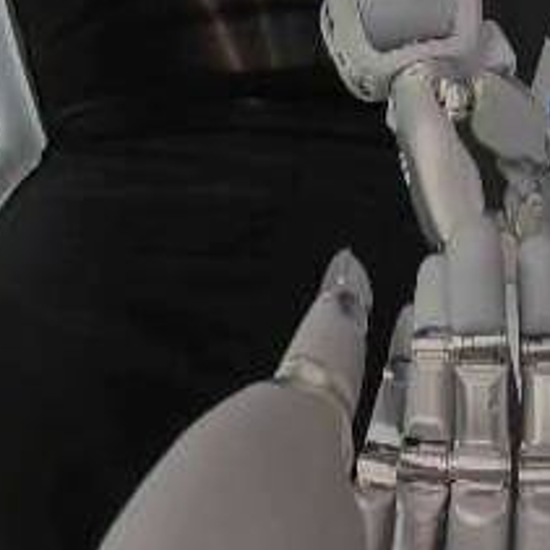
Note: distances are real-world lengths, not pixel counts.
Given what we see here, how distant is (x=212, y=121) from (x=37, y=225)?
827 mm

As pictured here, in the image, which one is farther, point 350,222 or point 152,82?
point 152,82

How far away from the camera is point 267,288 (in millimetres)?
982

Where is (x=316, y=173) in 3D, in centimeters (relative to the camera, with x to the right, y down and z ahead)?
(14.7, -30.3, 130.4)

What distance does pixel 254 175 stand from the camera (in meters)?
1.346

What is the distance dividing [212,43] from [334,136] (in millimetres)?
571

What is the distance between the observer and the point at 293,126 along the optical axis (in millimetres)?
1481

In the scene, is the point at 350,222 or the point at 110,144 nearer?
the point at 350,222

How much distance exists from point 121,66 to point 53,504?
4.689 feet

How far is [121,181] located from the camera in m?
1.466

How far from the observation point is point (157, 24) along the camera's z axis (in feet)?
4.363

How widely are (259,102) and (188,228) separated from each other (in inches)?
22.08

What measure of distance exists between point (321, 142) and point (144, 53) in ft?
2.661

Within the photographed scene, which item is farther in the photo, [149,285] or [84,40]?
[84,40]

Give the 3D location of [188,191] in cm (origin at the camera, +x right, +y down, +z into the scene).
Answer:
(-32.4, -25.9, 134.0)

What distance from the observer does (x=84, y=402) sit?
80.7 centimetres

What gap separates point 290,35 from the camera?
125.5 centimetres

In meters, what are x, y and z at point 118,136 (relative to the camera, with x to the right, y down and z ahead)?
(-0.783, -0.584, 1.709)

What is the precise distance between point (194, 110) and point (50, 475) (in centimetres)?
128.3

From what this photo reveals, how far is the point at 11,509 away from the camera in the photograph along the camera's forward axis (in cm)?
63.2

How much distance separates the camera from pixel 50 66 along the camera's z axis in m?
1.528
